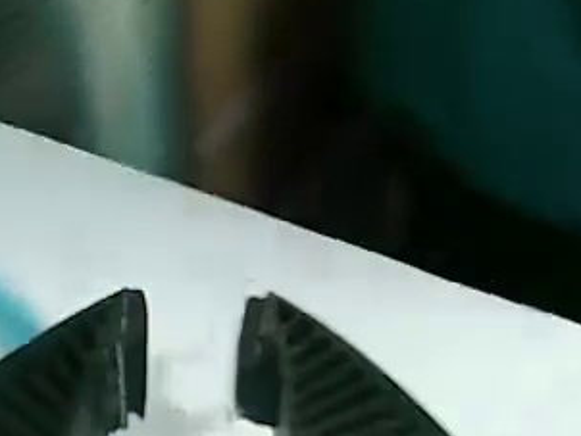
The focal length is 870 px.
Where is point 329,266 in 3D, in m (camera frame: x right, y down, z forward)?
(0.023, 0.028, 0.508)

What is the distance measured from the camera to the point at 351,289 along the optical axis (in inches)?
19.50

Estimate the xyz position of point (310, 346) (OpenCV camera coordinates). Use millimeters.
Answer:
(3, 17, 119)

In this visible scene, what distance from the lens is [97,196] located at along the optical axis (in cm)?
54.2

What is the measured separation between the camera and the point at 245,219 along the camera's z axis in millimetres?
536

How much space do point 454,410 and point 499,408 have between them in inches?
0.87

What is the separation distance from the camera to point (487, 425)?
1.416ft

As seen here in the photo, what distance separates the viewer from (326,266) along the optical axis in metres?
0.508

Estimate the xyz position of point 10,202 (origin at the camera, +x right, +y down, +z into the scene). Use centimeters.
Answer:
(-17.6, -0.9, 53.2)

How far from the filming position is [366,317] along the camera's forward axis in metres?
0.478

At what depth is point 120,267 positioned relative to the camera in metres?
0.491

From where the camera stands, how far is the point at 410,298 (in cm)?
49.4

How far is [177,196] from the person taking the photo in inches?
21.59
